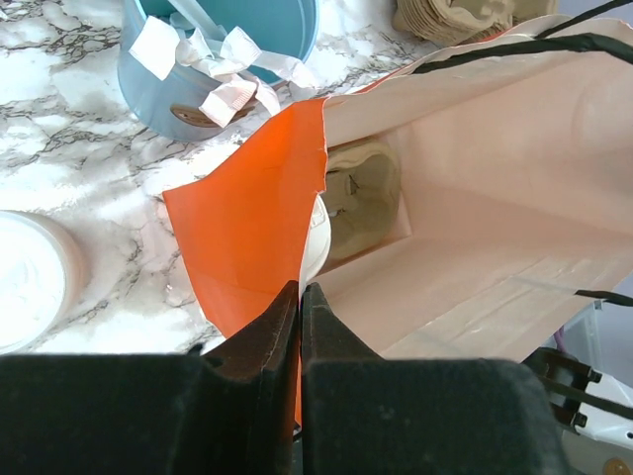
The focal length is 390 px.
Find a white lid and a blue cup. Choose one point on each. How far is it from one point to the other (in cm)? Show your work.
White lid: at (32, 261), depth ≈ 25.5 cm
Blue cup: at (282, 27), depth ≈ 26.2 cm
Gap across the image ≈ 23.0 cm
Depth gap = 26.2 − 25.5 = 0.7 cm
Total distance = √(gap across the image² + depth gap²) = √(23.0² + 0.7²) = 23.0 cm
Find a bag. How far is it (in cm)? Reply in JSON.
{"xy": [506, 129], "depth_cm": 26.2}
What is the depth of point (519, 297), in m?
0.215
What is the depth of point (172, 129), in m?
0.307
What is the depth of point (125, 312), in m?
0.329
